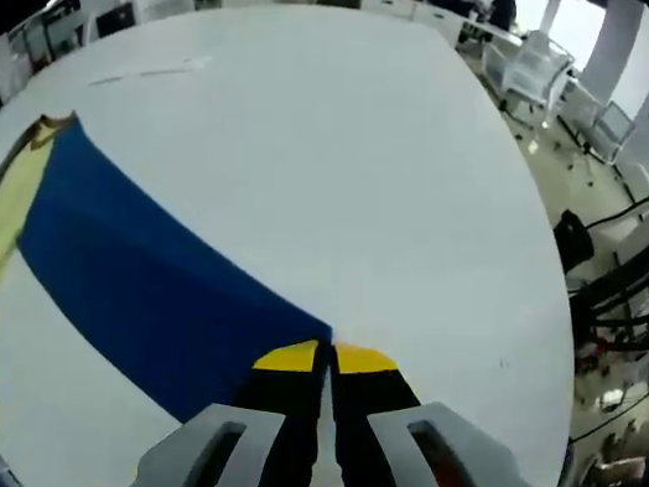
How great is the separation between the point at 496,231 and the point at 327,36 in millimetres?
443

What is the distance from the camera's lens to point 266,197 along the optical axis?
0.171 metres

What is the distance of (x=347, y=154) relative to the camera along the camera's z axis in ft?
0.652

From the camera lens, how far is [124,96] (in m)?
0.251

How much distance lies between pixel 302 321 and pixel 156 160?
0.180m

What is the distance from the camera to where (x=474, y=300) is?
14.3 centimetres

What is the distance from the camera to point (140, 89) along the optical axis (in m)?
0.257

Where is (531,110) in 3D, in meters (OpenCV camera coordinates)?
(1.591, -0.982, 1.342)

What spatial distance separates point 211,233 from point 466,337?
0.167 meters

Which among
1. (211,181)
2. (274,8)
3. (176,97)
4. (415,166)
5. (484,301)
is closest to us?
(484,301)

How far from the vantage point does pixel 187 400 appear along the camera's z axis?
0.103 metres

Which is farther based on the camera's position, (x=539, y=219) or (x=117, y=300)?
(x=539, y=219)

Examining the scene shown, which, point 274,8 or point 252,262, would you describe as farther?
point 274,8

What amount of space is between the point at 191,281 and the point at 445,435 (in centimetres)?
13.8

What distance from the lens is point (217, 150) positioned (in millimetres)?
192

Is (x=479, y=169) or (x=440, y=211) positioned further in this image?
(x=479, y=169)

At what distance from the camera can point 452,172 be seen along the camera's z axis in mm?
200

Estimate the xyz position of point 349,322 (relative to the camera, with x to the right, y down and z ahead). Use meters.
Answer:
(0.013, 0.042, 0.133)

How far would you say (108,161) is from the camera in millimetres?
178

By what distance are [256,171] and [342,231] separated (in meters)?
0.078

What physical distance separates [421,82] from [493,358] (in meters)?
0.340

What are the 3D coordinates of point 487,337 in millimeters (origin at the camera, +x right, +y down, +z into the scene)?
(99, 59, 131)

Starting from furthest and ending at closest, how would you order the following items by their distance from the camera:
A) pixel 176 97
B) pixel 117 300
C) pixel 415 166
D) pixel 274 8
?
1. pixel 274 8
2. pixel 176 97
3. pixel 415 166
4. pixel 117 300
